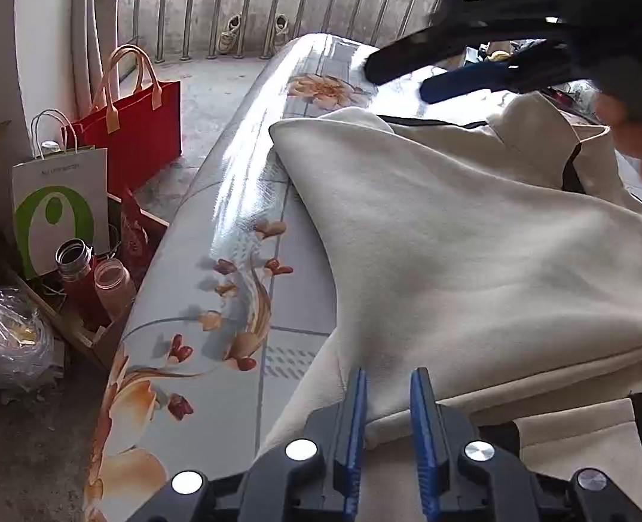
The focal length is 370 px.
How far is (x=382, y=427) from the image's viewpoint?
112 mm

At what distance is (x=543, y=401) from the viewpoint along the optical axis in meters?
0.13

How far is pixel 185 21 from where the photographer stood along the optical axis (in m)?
1.58

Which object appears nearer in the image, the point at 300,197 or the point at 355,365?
the point at 355,365

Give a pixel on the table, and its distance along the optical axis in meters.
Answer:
(236, 226), 0.184 meters

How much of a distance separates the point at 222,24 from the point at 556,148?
6.440ft

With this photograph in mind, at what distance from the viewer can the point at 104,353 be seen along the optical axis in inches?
21.10

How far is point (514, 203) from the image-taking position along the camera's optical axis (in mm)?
232

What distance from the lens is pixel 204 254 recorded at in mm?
171

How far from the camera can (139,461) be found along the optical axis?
10.5cm

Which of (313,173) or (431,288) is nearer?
(431,288)

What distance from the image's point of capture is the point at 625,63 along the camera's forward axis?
0.09 m

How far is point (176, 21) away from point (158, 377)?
82.71 inches

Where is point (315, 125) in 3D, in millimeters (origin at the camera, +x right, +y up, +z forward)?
(-5, 85, 223)

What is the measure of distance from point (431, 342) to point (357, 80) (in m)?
0.33

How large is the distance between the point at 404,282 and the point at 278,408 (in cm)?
7.5

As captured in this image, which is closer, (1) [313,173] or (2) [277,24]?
(1) [313,173]

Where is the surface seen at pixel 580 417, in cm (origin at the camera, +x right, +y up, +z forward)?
(11.5, -7.0, 12.4)
